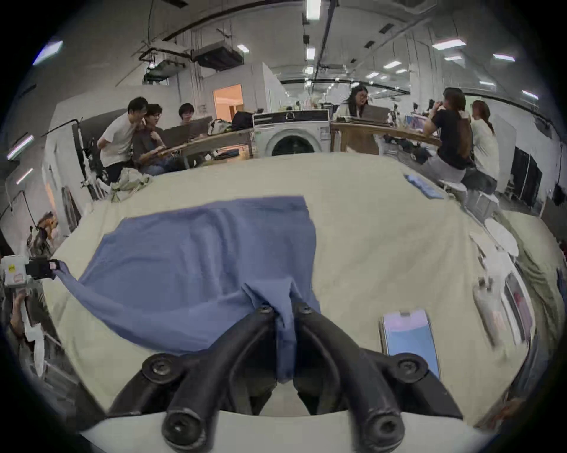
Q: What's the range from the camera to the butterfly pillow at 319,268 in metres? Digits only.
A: butterfly pillow not found
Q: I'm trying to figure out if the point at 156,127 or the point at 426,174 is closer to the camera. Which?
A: point at 426,174
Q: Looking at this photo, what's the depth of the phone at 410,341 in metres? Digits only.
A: 0.127
